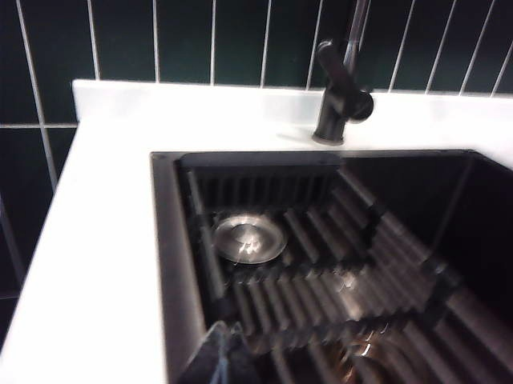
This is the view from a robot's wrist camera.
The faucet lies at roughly 17.9 in from the camera.
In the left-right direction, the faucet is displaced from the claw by 4.2 in right.
